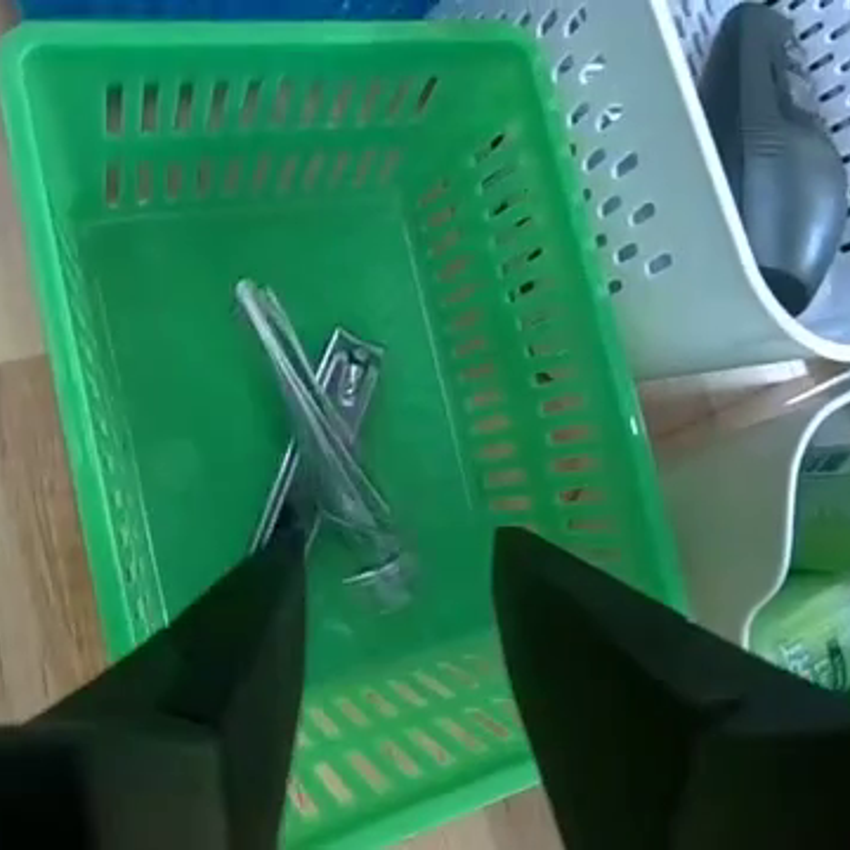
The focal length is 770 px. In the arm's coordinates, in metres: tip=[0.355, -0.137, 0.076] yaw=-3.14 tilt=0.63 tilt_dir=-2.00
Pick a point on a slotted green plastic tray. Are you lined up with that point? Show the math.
Slotted green plastic tray: at (327, 161)
Spot straight below the gripper: (280, 567)
Offset right in the image ≈ 0.004 m
Offset up in the image ≈ 0.096 m
Image right, in the arm's axes = (cos(yaw), sin(yaw)) = (cos(-3.14), sin(-3.14)) = (-1.000, -0.002)
Image up, in the arm's axes = (-sin(yaw), cos(yaw)) = (0.002, -1.000)
Move = offset right * image right + offset up * image up = 0.004 * (-1.000, -0.002) + 0.096 * (0.002, -1.000) = (-0.004, -0.096) m
Goal = tip + move = (0.355, -0.137) + (-0.004, -0.096) = (0.351, -0.233) m
Length of the move = sqrt((-0.004)^2 + (-0.096)^2) = 0.096 m
Lined up (within 0.02 m)? 0.096 >= 0.02, so no
